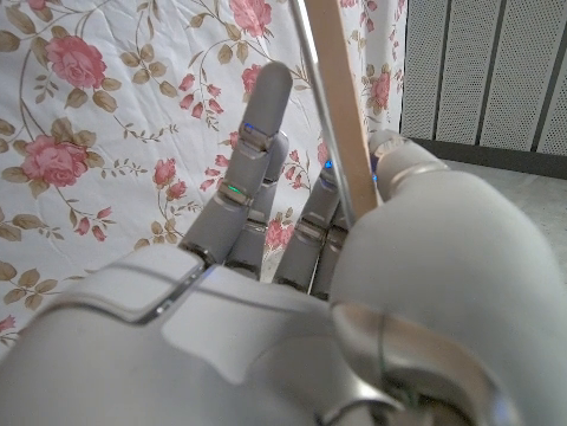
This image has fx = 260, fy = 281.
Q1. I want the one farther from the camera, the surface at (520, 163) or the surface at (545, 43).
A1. surface at (520, 163)

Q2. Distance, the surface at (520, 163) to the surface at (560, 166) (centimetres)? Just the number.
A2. 11.8

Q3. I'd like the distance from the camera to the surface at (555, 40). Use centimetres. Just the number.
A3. 83.1

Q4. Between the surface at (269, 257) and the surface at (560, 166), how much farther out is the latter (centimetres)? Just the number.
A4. 33.4

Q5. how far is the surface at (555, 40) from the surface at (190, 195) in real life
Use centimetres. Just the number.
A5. 122.8

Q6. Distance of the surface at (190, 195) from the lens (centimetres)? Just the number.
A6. 43.2

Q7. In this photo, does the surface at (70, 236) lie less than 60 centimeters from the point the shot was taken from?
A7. Yes

